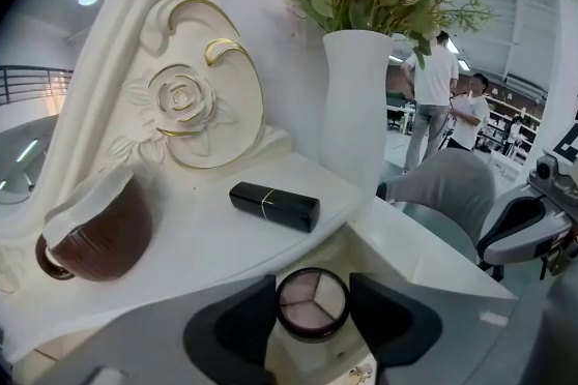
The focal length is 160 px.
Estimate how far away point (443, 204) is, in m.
0.55
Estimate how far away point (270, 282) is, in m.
0.08
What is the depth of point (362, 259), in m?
0.14
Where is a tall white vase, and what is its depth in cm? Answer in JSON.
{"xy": [356, 110], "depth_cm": 15.0}
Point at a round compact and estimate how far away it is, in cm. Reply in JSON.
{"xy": [313, 301], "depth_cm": 8.5}
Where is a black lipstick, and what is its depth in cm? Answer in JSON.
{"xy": [275, 205], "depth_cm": 10.8}
